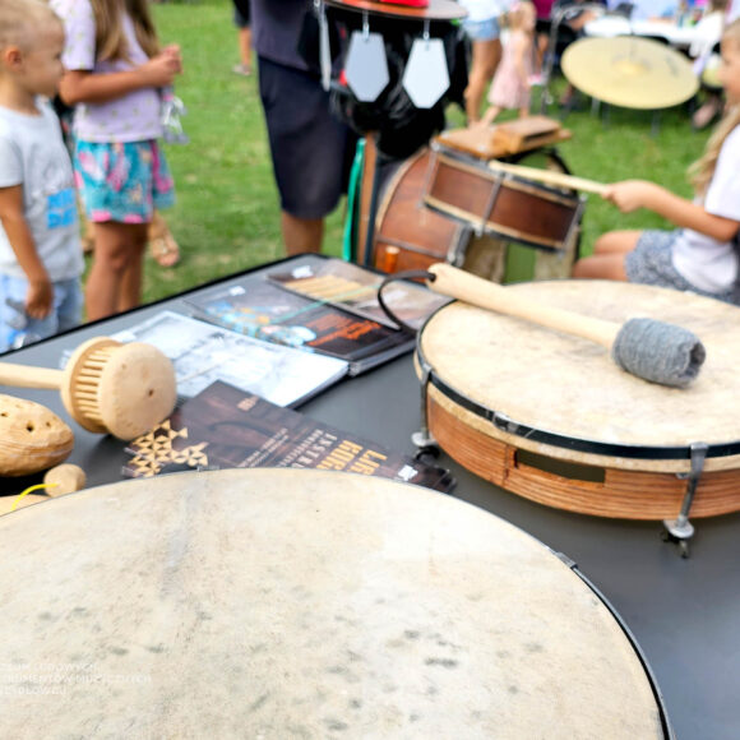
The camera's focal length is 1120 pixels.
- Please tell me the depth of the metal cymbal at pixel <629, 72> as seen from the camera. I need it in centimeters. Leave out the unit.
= 309
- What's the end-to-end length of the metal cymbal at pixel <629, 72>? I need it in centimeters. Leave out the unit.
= 38
